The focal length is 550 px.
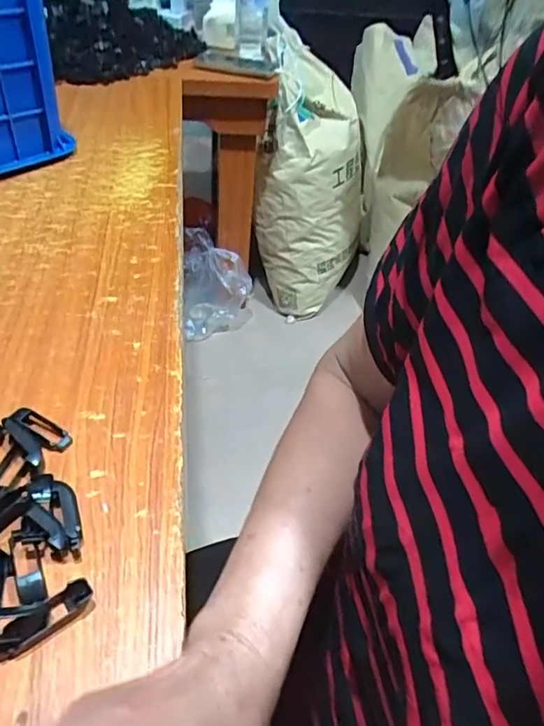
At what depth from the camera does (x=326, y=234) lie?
4.487 feet

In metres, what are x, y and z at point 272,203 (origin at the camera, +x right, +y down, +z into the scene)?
(0.001, -0.379, 1.305)

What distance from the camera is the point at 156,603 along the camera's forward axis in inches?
13.38

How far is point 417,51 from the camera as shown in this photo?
60.70 inches

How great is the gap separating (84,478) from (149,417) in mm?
72

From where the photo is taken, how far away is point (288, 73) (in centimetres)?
119.9

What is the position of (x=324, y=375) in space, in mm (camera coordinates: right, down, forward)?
(37, 9, 393)

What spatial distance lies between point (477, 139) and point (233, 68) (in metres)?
1.039

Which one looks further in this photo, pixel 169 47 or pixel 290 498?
pixel 169 47

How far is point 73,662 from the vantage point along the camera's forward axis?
314 millimetres

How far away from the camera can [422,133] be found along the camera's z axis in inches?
46.81

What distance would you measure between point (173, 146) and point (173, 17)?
62.5 centimetres

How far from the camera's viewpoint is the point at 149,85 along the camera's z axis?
0.995 metres

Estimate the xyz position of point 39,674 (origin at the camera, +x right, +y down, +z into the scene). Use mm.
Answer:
(-130, 175, 307)

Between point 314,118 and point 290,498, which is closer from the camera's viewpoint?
point 290,498

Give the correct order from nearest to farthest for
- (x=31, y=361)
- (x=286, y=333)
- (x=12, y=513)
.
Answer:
(x=12, y=513) → (x=31, y=361) → (x=286, y=333)

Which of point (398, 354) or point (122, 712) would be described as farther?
point (398, 354)

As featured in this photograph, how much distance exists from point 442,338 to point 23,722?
0.298 metres

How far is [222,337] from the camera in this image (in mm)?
1362

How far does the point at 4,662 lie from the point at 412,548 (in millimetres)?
237

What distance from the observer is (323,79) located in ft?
4.522

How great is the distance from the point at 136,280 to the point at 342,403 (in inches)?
11.71

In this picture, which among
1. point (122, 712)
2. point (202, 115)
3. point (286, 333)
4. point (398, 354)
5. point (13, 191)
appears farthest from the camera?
point (286, 333)
